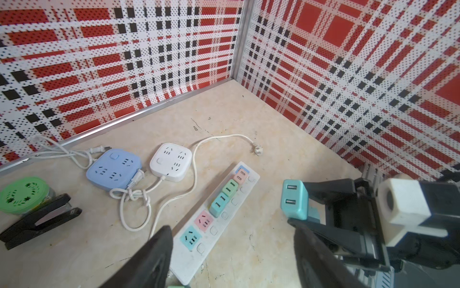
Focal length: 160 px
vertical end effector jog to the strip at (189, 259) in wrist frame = down 0.261 meters
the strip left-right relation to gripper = left
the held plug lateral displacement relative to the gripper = right 0.077 meters
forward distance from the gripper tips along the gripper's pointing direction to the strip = 0.135 meters
